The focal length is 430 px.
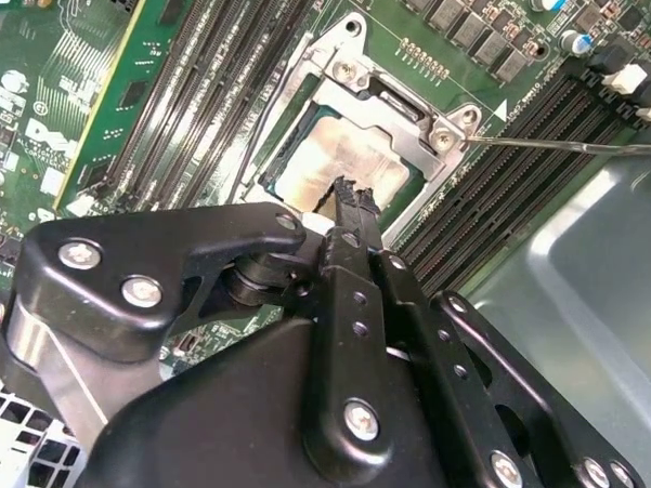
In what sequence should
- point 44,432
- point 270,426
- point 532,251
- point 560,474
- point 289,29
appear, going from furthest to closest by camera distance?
1. point 44,432
2. point 532,251
3. point 289,29
4. point 560,474
5. point 270,426

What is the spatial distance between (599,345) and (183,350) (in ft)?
0.580

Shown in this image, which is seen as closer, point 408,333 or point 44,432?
point 408,333

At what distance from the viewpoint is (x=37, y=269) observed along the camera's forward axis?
0.205ft

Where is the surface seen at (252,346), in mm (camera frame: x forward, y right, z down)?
(75, -13, 18)

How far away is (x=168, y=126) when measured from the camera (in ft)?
0.527

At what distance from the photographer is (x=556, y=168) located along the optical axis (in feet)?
0.586

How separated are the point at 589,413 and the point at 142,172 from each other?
18.3 centimetres

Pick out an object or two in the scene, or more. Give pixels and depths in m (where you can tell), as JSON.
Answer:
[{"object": "cpu cover", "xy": [405, 115], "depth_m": 0.160}, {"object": "thin wire locking lever", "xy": [563, 145]}]

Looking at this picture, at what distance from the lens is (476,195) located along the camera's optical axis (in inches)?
7.19

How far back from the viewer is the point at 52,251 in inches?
2.58

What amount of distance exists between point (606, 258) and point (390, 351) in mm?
120

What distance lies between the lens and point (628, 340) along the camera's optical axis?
0.474 feet

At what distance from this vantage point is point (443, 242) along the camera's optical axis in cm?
19.5

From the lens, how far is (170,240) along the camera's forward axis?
0.083 meters

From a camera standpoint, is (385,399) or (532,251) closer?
(385,399)

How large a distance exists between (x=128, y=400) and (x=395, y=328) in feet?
0.201

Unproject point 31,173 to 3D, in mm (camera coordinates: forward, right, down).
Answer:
(171, -120, -29)
